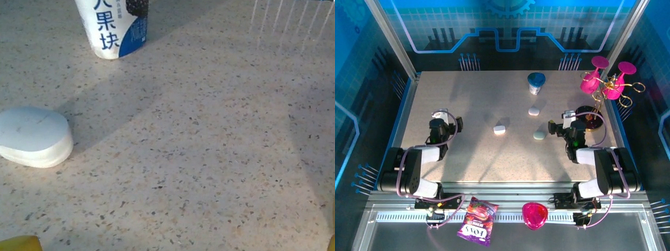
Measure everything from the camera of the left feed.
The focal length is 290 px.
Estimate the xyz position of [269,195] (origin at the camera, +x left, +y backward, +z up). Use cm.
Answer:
(-7.0, -19.3, -4.9)

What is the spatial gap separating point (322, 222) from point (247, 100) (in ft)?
0.407

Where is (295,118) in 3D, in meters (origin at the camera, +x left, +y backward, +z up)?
(-0.112, -0.246, 0.006)

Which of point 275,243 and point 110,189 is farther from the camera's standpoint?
point 110,189

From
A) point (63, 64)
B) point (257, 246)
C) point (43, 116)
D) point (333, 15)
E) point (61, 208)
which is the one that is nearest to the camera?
point (257, 246)

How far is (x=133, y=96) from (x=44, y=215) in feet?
0.422

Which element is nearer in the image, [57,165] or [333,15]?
[57,165]

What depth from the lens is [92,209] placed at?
7.38 inches

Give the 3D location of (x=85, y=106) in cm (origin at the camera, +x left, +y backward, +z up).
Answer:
(7.3, -26.0, 1.7)

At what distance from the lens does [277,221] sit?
0.179m

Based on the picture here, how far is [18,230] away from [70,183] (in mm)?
43

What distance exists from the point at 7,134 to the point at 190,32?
0.235 m

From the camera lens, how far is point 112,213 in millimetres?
186

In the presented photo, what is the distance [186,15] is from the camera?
38.2 centimetres

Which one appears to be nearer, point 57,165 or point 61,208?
point 61,208

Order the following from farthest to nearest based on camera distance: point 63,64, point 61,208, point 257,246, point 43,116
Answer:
point 63,64 > point 43,116 > point 61,208 > point 257,246

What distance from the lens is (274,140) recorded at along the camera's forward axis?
0.229 m

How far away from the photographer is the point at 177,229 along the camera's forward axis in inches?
6.97

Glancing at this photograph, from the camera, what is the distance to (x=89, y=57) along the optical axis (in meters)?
0.312

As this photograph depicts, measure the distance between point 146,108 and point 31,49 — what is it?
0.163m

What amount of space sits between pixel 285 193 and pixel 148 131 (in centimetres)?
11.5

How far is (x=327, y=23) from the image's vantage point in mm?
370

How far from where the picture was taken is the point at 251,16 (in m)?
0.381
